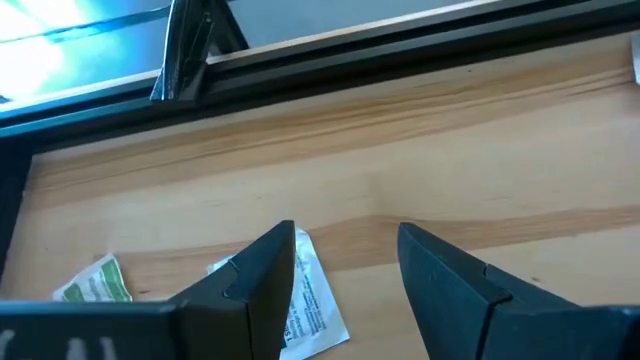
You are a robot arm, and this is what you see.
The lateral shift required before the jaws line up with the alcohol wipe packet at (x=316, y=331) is 13 mm to the left.
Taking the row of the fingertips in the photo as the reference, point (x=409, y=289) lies below it.
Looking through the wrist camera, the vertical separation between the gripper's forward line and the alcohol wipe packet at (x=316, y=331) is 46 mm down.
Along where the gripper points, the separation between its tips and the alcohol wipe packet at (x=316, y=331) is 7 mm.
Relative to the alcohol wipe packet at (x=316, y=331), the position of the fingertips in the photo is higher.
